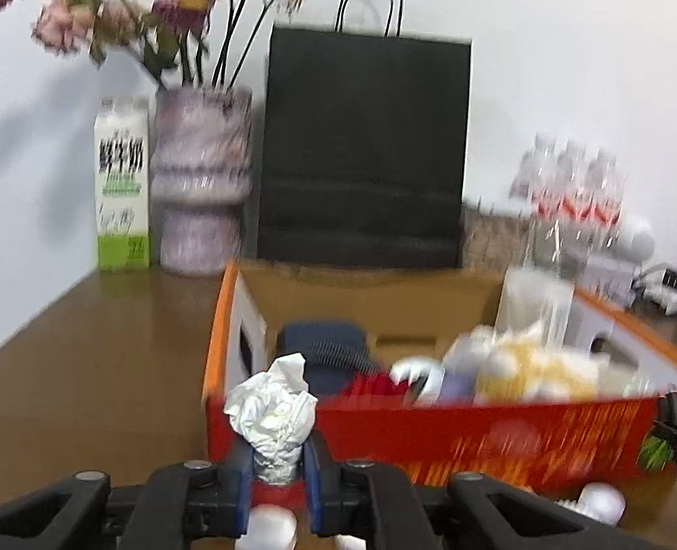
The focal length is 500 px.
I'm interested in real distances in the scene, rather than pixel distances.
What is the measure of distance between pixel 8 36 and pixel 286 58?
488 mm

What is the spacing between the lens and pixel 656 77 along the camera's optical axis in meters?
0.711

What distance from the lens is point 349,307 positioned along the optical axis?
45.4 centimetres

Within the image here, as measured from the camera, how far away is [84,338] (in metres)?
0.419

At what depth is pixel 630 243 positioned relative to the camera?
72.3 cm

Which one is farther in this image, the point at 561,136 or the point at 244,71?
the point at 561,136

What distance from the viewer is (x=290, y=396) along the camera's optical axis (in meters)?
0.126

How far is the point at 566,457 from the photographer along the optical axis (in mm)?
250

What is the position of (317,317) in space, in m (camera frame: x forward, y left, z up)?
(0.451, 0.019, -0.039)

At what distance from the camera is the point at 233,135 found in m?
0.598

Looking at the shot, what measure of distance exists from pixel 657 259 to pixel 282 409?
92.6 centimetres

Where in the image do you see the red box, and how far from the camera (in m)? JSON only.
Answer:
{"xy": [483, 440], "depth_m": 0.234}

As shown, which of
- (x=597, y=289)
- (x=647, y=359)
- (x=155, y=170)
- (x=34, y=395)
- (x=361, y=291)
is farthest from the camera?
(x=597, y=289)

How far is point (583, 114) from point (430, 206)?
35.8 centimetres

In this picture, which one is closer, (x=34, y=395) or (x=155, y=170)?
(x=34, y=395)

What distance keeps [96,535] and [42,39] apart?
0.548m

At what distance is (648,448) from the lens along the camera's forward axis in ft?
0.866

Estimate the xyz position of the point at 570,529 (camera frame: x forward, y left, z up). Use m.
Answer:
(0.073, -0.043, -0.043)

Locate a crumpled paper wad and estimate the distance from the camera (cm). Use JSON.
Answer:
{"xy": [272, 415], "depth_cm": 12.4}
